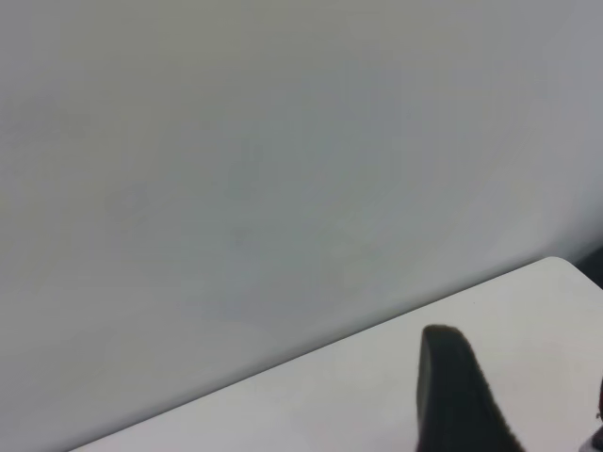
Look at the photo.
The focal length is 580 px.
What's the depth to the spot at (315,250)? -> 54.3cm
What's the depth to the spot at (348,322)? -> 68.4cm
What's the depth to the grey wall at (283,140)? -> 42.2cm
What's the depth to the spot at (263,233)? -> 48.6cm
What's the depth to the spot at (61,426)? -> 53.5cm
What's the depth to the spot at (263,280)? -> 53.5cm
